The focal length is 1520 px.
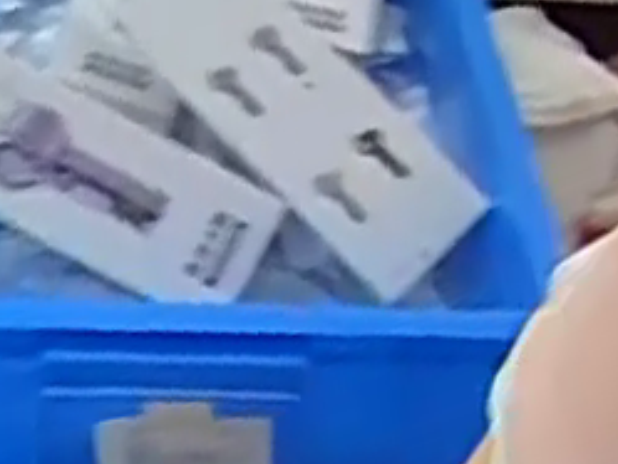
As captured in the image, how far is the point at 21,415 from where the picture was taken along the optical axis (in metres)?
0.661

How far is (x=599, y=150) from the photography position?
46.99 inches

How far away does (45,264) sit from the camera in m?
0.782

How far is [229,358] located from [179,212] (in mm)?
100

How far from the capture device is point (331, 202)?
0.717 m

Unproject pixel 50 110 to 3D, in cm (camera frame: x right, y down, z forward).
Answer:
(-12.0, -5.6, 69.9)

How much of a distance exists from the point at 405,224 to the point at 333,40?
0.460 ft

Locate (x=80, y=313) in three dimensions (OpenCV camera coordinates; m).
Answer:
(-0.095, 0.034, 0.627)

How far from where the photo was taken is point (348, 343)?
0.641m

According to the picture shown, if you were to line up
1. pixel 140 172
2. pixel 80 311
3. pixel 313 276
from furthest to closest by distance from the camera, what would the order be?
1. pixel 313 276
2. pixel 140 172
3. pixel 80 311

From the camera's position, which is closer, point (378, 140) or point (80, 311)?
point (80, 311)

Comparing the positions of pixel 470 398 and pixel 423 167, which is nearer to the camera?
pixel 470 398

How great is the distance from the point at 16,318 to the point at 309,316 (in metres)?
0.123

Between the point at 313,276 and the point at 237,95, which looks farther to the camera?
the point at 313,276

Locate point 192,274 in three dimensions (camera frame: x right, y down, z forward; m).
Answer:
(-0.056, 0.020, 0.728)

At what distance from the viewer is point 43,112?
69.8cm

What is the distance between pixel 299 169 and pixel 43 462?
18.1 centimetres

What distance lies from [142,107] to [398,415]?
8.42 inches

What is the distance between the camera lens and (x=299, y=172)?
2.380 ft

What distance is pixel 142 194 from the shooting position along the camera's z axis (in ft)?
2.333

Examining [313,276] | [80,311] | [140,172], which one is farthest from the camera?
[313,276]

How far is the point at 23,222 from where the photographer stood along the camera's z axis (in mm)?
726

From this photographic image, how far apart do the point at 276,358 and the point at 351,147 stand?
0.130 metres
